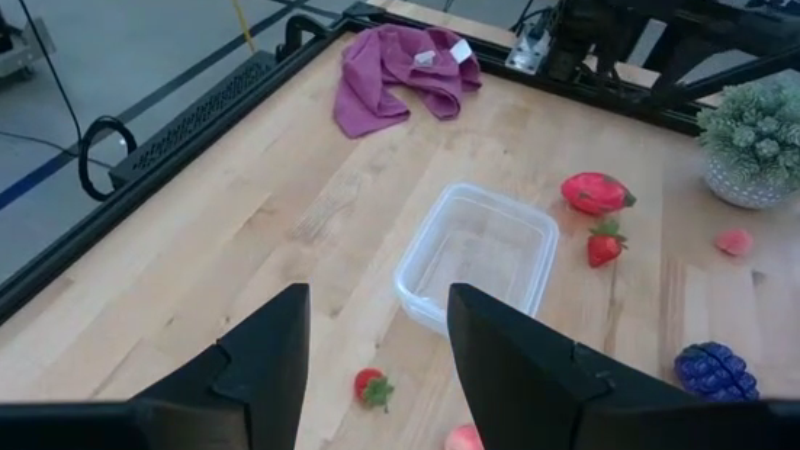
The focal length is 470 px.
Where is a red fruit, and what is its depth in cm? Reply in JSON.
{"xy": [593, 190], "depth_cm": 53.3}
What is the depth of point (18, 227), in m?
1.572
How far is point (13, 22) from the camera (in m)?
2.169
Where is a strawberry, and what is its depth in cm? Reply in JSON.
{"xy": [606, 243], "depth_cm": 48.9}
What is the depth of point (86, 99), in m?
2.032
